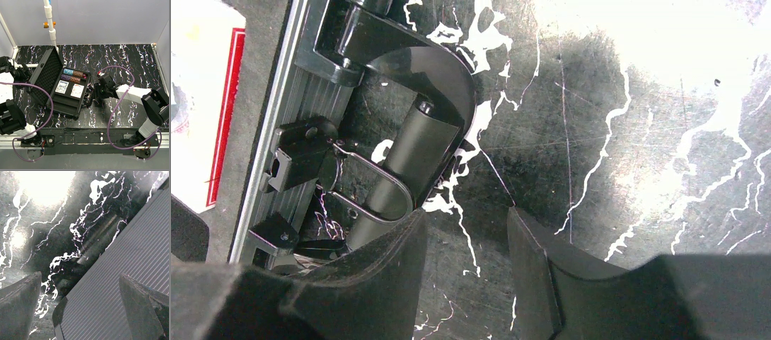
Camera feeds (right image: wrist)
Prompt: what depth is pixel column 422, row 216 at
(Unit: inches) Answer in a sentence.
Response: Measured from the camera, pixel column 422, row 216 is 5.4 inches away.

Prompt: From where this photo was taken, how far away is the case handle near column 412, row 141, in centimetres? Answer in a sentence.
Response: The distance between the lens and the case handle near column 412, row 141 is 13.2 centimetres.

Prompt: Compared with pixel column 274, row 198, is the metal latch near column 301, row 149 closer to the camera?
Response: yes

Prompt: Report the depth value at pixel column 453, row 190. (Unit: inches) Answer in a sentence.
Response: The estimated depth of pixel column 453, row 190 from the camera is 6.3 inches.

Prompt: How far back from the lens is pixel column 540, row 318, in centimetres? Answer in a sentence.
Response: Relative to the camera, pixel column 540, row 318 sits at a depth of 8.4 centimetres.

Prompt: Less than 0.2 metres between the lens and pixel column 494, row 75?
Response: yes

